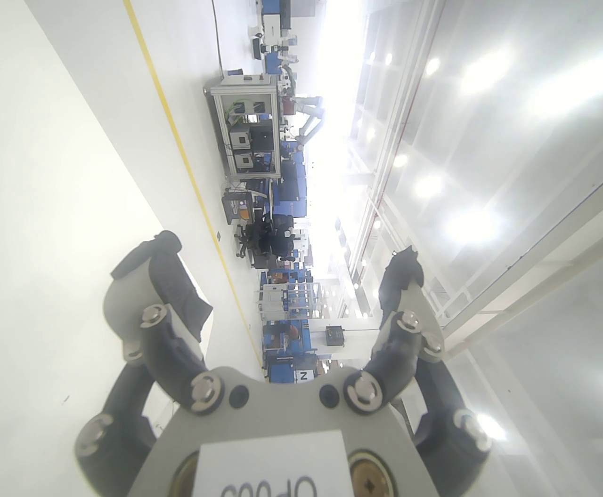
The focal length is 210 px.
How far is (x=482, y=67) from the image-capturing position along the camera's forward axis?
121.84 inches

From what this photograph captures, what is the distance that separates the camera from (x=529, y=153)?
272.9 centimetres

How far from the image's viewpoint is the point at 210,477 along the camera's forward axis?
0.147 ft

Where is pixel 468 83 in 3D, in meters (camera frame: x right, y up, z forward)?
(2.811, 2.590, 3.316)

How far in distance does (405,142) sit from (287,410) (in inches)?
231.12

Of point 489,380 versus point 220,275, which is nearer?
point 220,275

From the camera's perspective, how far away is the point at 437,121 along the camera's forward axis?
3.916m

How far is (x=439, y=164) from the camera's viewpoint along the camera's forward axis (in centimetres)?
404.1

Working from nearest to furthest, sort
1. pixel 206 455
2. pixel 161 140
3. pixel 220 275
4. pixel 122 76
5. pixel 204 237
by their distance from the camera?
pixel 206 455, pixel 122 76, pixel 161 140, pixel 204 237, pixel 220 275

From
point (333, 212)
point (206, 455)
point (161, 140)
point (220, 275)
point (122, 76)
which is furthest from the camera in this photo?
point (333, 212)

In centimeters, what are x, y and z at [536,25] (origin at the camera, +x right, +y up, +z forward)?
(292.1, 262.1, 247.9)

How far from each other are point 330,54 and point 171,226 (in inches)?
211.76

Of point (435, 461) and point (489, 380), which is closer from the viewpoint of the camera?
point (435, 461)

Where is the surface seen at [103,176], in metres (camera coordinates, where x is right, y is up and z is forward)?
(-0.348, 0.131, 0.392)

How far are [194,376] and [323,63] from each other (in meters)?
6.350

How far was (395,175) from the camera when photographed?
5184 mm

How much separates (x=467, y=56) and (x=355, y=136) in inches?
101.34

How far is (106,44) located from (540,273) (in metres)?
5.171

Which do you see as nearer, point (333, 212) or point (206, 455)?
point (206, 455)

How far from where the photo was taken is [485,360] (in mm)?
4039

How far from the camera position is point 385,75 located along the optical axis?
467.2cm

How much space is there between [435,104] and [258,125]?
3.352m

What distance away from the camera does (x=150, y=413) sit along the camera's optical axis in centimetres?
50.0
